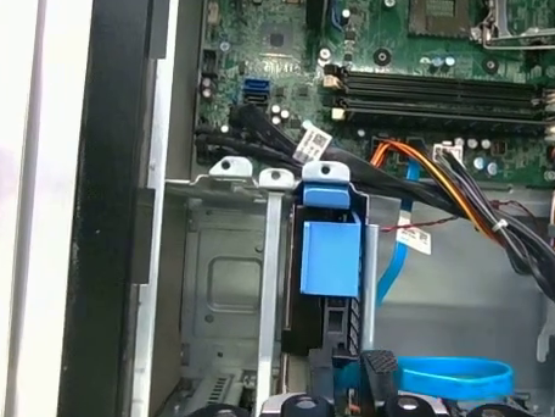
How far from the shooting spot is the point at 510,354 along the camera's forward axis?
0.33 meters

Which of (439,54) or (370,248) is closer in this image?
(370,248)

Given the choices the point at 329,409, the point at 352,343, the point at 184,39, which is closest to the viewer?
the point at 329,409

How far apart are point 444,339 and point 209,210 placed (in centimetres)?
18.5

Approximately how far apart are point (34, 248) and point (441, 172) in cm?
27.0

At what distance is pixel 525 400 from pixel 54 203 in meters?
0.35

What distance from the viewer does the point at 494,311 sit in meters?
0.33

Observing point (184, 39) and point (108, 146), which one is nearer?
point (108, 146)

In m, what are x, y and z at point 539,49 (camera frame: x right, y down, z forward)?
(0.177, -0.107, 0.307)

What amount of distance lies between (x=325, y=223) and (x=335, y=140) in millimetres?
149

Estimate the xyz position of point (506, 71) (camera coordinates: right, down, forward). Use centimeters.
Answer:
(15.7, -9.4, 31.4)

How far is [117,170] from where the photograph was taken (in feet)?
0.53

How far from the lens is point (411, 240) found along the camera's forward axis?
26.6 centimetres

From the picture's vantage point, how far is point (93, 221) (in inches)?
6.29

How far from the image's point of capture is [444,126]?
0.30m

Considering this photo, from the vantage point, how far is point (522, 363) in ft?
1.07

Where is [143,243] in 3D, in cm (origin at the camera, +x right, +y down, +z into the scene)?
(-4.4, 1.1, 16.5)

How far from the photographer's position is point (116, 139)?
0.16 meters

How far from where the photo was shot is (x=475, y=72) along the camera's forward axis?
0.32 metres

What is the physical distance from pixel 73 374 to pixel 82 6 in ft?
0.91

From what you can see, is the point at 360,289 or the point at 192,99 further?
the point at 192,99

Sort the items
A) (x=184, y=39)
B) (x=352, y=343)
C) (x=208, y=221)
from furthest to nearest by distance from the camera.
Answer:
(x=208, y=221) → (x=184, y=39) → (x=352, y=343)

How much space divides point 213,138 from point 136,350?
0.478 feet
